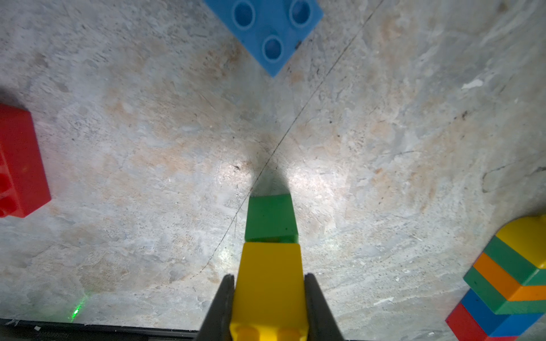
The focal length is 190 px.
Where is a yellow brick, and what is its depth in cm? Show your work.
Location: (270, 310)
Edge pixels: (235, 291), (304, 291)
Size in pixels = 304 - 235 = 69 px
Real size ≈ 3.0 cm
Distance = focal length · real size / size in pixels = 190 · 3.0 / 69 = 8.3 cm
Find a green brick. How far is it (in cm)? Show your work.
Location: (272, 226)
Edge pixels: (246, 218), (295, 218)
Size in pixels = 295 - 246 = 49 px
Real size ≈ 3.1 cm
Distance = focal length · real size / size in pixels = 190 · 3.1 / 49 = 12.0 cm
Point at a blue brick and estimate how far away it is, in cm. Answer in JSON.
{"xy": [275, 24], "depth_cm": 8.1}
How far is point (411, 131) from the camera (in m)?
0.12
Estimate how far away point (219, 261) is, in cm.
17.6
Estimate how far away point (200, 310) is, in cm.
21.2
